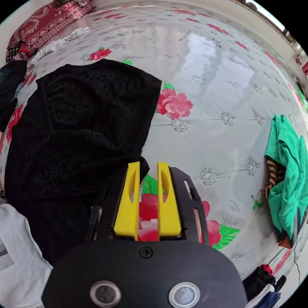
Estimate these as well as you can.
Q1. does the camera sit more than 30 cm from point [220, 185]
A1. no

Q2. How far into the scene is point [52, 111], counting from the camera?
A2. approximately 20.1 cm

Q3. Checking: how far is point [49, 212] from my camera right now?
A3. approximately 14.8 cm

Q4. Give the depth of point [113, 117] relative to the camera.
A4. approximately 19.3 cm

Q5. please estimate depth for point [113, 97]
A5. approximately 20.2 cm

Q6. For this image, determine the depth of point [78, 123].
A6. approximately 19.3 cm

